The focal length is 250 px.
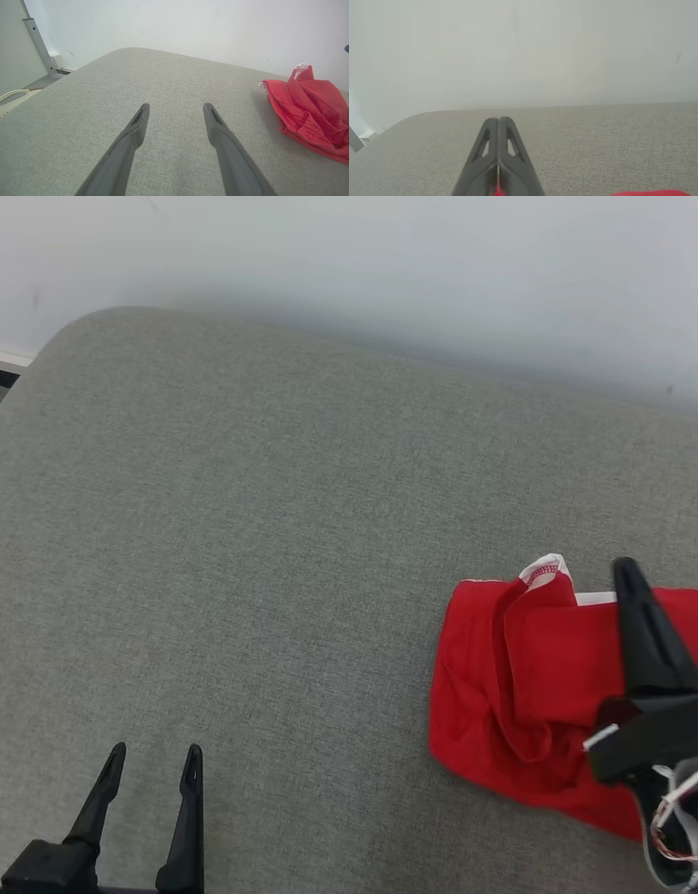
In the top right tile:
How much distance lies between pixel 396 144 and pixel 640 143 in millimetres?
400

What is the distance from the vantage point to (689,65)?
0.43 metres

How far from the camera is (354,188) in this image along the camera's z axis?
343mm

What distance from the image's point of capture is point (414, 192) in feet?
0.94

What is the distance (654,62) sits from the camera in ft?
1.47

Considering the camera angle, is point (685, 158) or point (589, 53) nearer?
point (685, 158)

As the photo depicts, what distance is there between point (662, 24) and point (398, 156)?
480 millimetres

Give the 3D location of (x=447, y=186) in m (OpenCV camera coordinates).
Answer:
(-0.089, 0.104, 0.276)

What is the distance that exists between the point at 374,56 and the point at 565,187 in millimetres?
760

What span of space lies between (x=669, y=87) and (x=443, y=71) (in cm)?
52.0

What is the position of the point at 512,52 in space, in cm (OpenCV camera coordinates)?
(-2.5, -9.9, 54.9)

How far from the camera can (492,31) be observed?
542mm

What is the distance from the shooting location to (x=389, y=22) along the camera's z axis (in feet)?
2.15

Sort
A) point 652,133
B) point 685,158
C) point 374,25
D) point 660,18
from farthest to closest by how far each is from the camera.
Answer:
1. point 374,25
2. point 660,18
3. point 652,133
4. point 685,158

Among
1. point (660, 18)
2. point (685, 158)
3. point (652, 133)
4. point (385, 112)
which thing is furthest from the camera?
point (385, 112)

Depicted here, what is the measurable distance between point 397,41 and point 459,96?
9.08 inches

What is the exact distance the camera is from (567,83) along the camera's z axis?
531 mm

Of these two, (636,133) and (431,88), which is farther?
(431,88)

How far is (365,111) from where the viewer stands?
938mm

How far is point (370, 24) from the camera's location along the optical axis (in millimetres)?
686

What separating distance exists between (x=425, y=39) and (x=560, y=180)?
0.54 m

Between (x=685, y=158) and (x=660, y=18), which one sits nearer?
(x=685, y=158)

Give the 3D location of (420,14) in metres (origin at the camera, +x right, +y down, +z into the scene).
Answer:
(-0.253, -0.204, 0.601)
